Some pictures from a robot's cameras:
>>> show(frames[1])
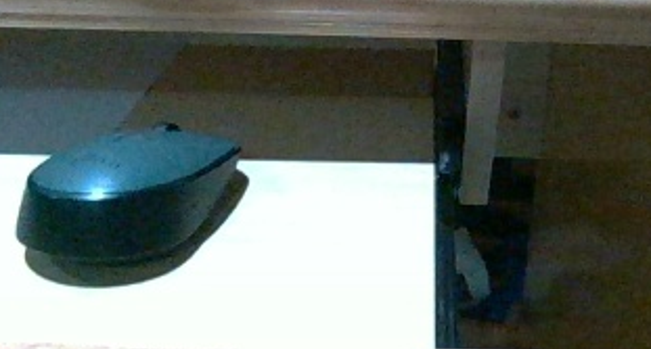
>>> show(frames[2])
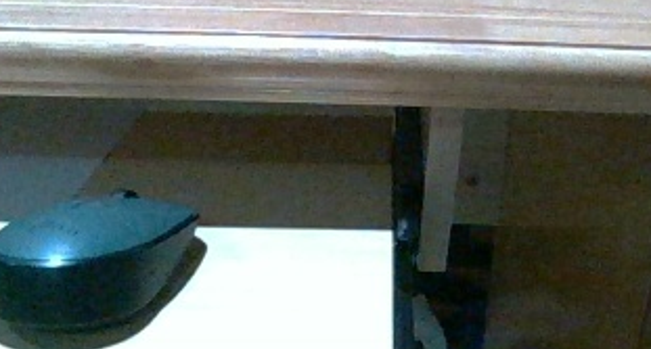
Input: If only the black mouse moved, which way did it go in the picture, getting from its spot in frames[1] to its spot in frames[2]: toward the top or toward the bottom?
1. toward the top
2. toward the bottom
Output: 2
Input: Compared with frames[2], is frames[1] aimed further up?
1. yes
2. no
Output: 2
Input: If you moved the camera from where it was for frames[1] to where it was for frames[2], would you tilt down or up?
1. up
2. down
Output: 1
